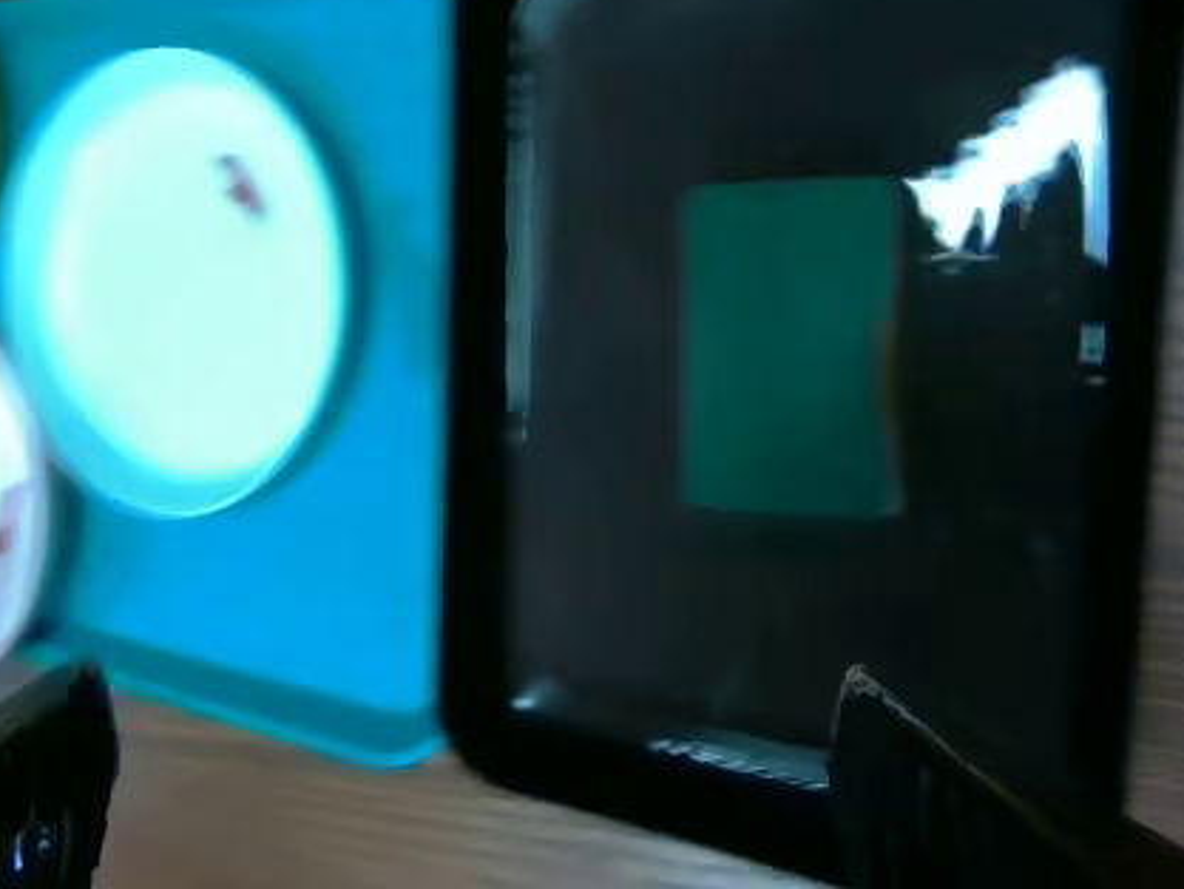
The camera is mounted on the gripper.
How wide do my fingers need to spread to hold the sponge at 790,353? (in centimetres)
My estimate is 5.4 centimetres.
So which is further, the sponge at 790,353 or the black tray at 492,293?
The black tray, it's more distant.
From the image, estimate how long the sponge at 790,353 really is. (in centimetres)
close to 9.1 centimetres
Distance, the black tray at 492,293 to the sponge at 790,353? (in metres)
Estimated: 0.100 metres.
